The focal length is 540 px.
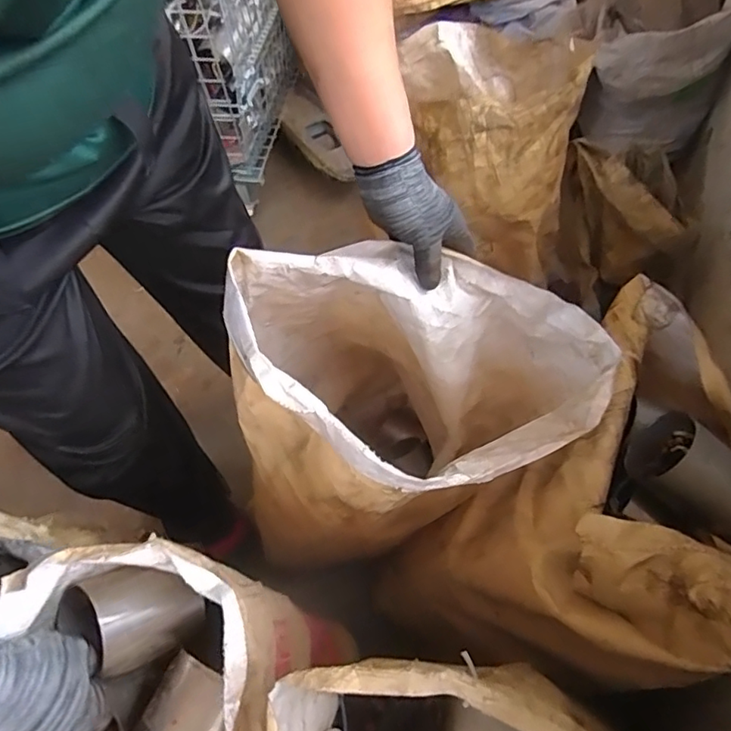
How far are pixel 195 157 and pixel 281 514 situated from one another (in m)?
0.456

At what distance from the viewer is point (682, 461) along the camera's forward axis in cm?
56.1

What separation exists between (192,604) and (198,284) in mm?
423

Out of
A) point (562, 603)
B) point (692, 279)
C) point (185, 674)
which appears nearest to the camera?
point (185, 674)

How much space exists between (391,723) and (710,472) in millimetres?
403

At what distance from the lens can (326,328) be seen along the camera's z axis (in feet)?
2.599

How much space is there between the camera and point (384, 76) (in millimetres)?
471

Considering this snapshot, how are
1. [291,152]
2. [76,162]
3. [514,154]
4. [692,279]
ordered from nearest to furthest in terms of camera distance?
[76,162]
[514,154]
[692,279]
[291,152]

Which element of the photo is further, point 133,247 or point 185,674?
point 133,247

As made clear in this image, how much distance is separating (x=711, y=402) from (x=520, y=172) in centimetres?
41.5

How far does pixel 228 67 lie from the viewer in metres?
1.269

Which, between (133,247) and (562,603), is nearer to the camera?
(562,603)

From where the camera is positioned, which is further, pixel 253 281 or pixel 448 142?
pixel 448 142

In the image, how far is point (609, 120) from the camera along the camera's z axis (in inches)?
59.31

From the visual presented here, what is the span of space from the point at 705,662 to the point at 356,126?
0.573 metres

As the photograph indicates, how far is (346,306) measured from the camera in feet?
2.313

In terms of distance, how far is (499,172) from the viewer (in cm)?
80.0

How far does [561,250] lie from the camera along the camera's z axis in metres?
1.159

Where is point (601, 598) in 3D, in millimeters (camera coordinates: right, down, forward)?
(230, 227, 519)

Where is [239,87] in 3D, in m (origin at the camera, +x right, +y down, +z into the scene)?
(-0.297, -0.657, 1.308)

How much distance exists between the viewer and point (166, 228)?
26.76 inches

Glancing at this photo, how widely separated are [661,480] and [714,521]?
0.241ft

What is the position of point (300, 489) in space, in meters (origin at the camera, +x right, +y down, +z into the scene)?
(-0.075, 0.144, 0.629)
